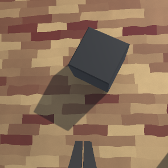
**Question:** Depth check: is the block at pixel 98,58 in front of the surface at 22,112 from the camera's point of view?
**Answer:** Yes

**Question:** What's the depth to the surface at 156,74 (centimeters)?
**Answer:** 24.6 cm

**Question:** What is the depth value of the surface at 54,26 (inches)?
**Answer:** 10.9 in

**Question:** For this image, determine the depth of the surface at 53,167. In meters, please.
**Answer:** 0.233 m

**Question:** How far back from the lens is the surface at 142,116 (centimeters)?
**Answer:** 23.6 cm

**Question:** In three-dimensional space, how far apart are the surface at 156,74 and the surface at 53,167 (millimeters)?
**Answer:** 182 mm

